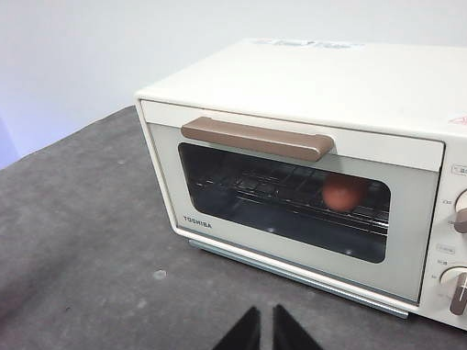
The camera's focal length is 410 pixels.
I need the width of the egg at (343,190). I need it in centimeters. Something like 3.7 cm.
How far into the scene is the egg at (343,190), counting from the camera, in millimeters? Roughly 349 mm.
